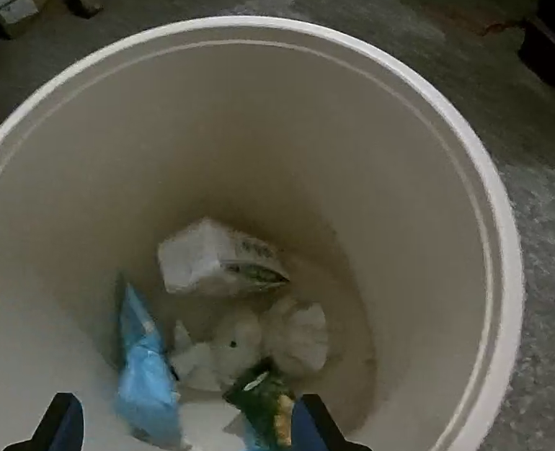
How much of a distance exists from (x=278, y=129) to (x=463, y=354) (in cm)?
17.4

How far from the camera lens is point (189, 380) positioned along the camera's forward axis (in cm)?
33.6

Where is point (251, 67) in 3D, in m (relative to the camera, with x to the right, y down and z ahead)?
(-0.011, -0.088, 0.236)

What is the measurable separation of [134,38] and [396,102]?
0.141 meters

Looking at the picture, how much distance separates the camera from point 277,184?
1.085 feet

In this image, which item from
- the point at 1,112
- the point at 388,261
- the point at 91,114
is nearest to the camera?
the point at 91,114

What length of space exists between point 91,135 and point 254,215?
16.3 cm

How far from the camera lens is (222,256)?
0.330 metres

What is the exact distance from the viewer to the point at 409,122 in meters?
0.202

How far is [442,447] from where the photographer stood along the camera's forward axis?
0.128 m

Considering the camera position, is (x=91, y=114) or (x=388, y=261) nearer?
(x=91, y=114)

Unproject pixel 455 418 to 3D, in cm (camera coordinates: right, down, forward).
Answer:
(6.4, 6.2, 13.5)

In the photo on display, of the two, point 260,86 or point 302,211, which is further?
point 302,211

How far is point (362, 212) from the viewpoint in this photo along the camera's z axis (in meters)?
0.297

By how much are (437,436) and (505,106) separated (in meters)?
0.669

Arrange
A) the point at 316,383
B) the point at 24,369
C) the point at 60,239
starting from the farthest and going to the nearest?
the point at 316,383 → the point at 60,239 → the point at 24,369

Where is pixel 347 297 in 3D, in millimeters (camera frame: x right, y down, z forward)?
(62, 61, 382)

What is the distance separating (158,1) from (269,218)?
2.330ft

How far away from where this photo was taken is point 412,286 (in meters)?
0.258

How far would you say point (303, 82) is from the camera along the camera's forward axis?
23.5cm

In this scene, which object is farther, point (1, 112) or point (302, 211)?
point (1, 112)

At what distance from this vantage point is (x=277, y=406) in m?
0.314

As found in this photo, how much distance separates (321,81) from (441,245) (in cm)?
10.2
